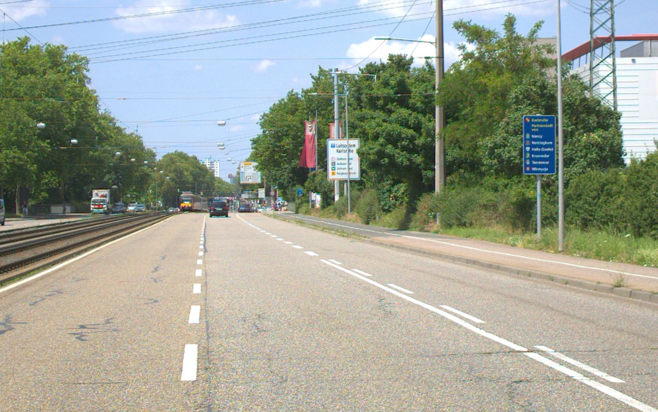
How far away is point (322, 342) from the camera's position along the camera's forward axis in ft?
52.7

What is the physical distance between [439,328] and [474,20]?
153ft

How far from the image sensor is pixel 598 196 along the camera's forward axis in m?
46.4

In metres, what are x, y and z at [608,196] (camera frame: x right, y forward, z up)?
(8.56, 46.24, 0.28)

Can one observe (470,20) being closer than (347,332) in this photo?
No

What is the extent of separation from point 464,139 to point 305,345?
46.8 metres

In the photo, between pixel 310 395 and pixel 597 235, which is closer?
pixel 310 395

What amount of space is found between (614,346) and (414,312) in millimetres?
5070

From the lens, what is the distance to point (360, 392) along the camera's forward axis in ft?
39.3

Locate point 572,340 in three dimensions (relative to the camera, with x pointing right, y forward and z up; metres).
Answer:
(2.61, 16.15, -1.43)

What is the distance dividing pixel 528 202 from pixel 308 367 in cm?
4106

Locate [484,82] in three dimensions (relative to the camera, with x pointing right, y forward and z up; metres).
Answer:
(6.49, 63.08, 5.12)

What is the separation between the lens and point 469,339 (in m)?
16.2

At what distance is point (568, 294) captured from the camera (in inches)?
944

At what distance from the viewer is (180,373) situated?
13.0m

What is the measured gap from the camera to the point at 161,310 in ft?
67.5

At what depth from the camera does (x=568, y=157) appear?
4647 cm

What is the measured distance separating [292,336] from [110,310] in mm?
4667

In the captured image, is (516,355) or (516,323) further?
(516,323)

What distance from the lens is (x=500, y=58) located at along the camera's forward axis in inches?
2466

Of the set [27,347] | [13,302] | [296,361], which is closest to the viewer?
[296,361]

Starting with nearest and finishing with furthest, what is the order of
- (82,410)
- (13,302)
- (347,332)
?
(82,410) → (347,332) → (13,302)

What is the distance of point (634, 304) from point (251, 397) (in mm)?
10977
